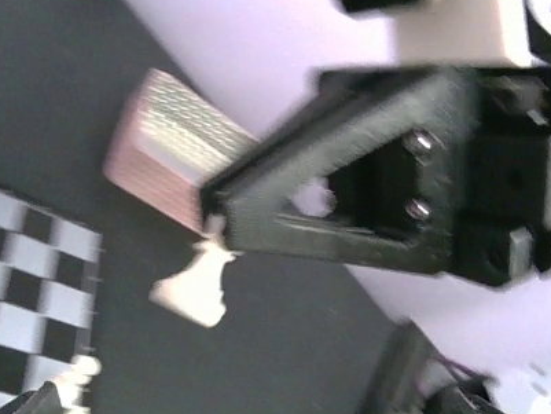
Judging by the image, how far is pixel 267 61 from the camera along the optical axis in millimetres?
804

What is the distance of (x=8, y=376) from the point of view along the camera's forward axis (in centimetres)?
31.8

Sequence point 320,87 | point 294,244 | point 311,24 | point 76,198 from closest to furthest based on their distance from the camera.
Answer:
point 294,244
point 320,87
point 76,198
point 311,24

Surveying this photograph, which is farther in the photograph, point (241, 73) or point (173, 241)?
point (241, 73)

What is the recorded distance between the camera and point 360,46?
0.749m

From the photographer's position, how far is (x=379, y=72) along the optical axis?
180 mm

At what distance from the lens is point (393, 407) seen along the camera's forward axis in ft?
2.032

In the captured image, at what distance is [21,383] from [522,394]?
0.384 m

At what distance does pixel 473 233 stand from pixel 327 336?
484 mm

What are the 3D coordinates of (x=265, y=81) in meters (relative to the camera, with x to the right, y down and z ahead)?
(-0.015, -0.185, 0.811)

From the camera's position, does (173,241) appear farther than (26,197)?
Yes

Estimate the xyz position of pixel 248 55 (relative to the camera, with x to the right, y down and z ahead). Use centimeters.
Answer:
(-4.2, -22.4, 81.4)

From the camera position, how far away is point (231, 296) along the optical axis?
1.806 ft

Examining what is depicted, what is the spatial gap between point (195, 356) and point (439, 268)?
0.332m

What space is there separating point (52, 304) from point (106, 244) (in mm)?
105

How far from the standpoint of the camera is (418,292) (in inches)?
31.38

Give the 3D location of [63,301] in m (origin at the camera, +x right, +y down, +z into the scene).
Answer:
(-0.154, 0.069, 0.381)

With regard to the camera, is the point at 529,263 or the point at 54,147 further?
the point at 54,147

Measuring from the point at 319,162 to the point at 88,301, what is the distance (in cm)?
30.2

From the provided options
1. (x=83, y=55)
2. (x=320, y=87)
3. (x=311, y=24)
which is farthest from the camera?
(x=311, y=24)

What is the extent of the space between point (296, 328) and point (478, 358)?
0.342m

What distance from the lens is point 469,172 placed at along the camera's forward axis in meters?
0.171

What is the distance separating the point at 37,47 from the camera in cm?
58.7
